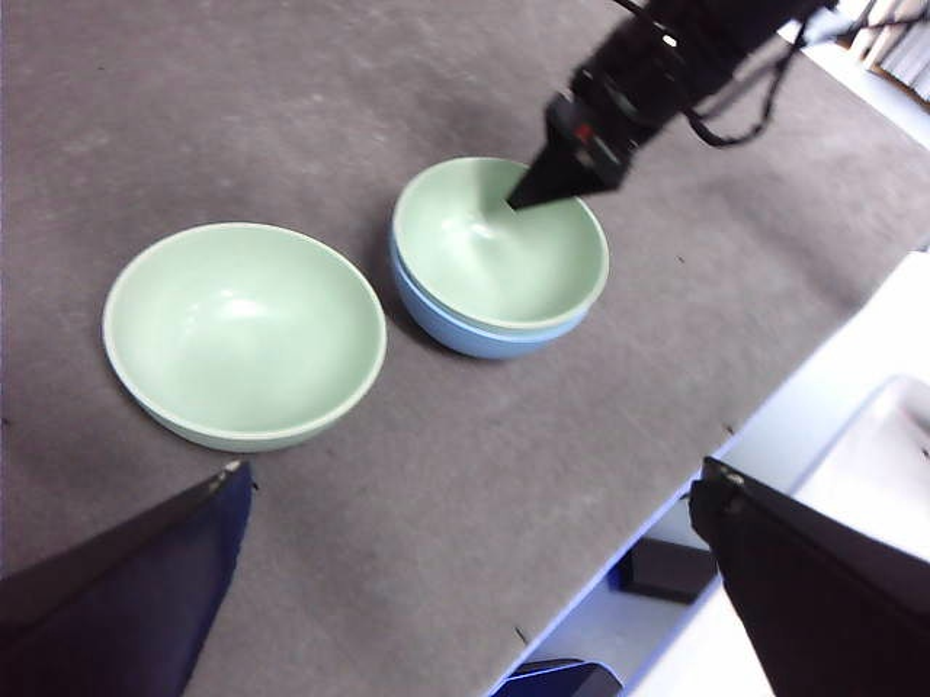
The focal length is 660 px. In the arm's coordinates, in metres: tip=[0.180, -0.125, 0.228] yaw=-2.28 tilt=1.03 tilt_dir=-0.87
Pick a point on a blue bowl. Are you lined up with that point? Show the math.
Blue bowl: pixel (436, 312)
Where the gripper would land if it went straight down: (350, 695)
Gap right in the image ≈ 0.023 m
Gap up in the image ≈ 0.195 m
Image right, in the arm's axes = (cos(yaw), sin(yaw)) = (cos(-2.28), sin(-2.28)) = (-0.651, -0.759)
Image up, in the arm's axes = (-sin(yaw), cos(yaw)) = (0.759, -0.651)
Move = gap right × image right + gap up × image up = 0.023 × (-0.651, -0.759) + 0.195 × (0.759, -0.651) = (0.133, -0.144) m
New position = tip + move = (0.180, -0.125) + (0.133, -0.144) = (0.313, -0.269) m
Length of the move = √(0.133² + (-0.144)²) = 0.196 m
Lined up (within 0.02 m)? 0.196 ≥ 0.02, so no
